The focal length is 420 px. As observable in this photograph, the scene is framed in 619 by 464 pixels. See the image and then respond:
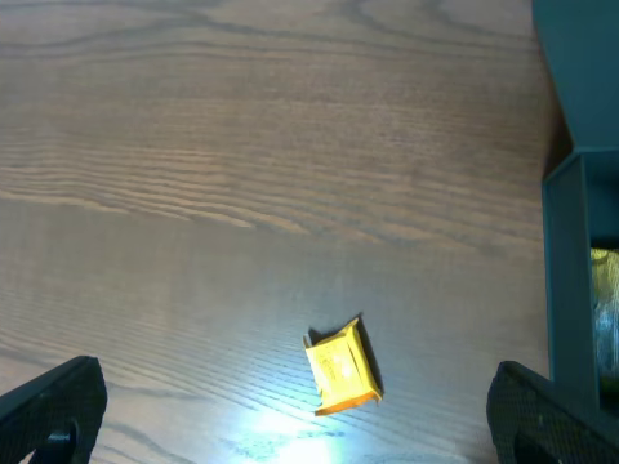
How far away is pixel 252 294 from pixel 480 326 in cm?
21.9

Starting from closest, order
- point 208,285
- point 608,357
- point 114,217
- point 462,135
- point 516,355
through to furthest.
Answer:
point 608,357 < point 516,355 < point 462,135 < point 208,285 < point 114,217

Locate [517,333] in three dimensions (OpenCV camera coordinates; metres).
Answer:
(0.181, 0.088, 0.371)

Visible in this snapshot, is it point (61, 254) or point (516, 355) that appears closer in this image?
point (516, 355)

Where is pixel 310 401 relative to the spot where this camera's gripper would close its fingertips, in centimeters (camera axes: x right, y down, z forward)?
(0.5, 12.9, 30.7)

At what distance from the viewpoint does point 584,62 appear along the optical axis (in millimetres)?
351

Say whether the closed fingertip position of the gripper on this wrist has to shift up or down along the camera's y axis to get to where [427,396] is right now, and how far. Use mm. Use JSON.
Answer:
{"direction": "down", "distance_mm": 114}

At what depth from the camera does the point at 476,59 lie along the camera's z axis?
0.414 metres

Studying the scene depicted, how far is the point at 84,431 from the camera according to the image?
0.086 m

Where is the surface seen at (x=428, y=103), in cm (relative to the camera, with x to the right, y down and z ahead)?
(11.7, -12.7, 41.8)

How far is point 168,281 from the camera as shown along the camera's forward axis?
1.492ft

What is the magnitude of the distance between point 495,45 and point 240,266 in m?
0.335

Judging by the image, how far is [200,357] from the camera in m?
0.434

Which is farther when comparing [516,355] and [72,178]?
[72,178]

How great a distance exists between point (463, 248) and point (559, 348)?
0.363 feet

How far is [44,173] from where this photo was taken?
1.699 feet

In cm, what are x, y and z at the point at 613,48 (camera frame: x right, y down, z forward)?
(25.4, -15.4, 35.7)

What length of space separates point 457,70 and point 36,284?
53.4 cm

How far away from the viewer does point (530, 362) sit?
365 mm

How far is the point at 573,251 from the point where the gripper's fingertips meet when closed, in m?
0.303

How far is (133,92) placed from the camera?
1.654 ft

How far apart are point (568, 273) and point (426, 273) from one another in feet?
0.370

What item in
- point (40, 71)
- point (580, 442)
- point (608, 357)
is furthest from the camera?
point (40, 71)

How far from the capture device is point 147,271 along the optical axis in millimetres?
463

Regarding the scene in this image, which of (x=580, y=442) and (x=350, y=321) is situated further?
(x=350, y=321)

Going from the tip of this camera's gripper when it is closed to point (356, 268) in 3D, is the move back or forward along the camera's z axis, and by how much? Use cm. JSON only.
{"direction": "forward", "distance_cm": 31.5}

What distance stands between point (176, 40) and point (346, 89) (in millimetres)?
225
